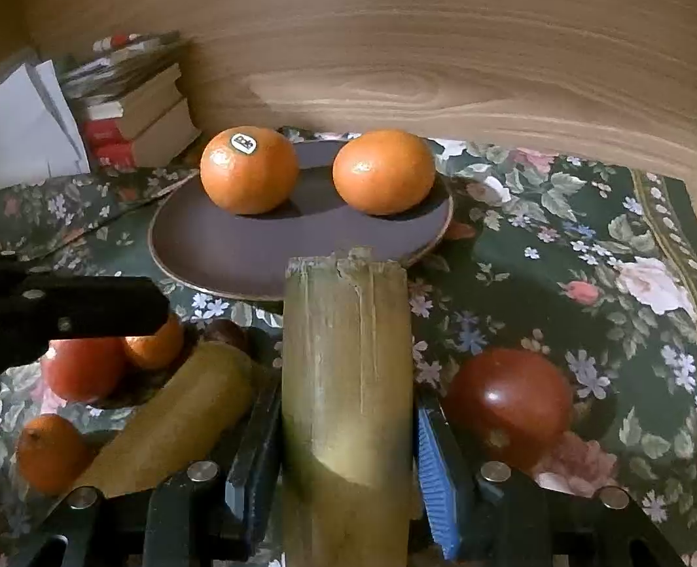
distance from camera to the dark plate at (238, 256), in inches?
Maybe 9.4 inches.
Note to self: check how much farther the sticker at (243, 144) is from the camera than the surface at (192, 418). Measure in inches.
About 4.0 inches further away.
Tell me the distance from the viewpoint to the dark red tomato at (510, 407). Measure in inches.
It's roughly 4.6 inches from the lens.
Along the viewing direction, how far away is the surface at (478, 278), in inches?
Its depth is about 8.5 inches.
Ranking the surface at (631, 154) and the surface at (356, 351) by distance from the camera, which comes out farther?
The surface at (631, 154) is deeper.
Does the surface at (36, 120) appear deeper in the image than the surface at (135, 437)? Answer yes or no.
Yes.
What's the z-distance of the surface at (577, 260) from the camera, in inches?
8.5 inches, roughly.
What's the spatial distance between the surface at (36, 120) and the sticker at (243, 144), in inches?
approx 10.4 inches
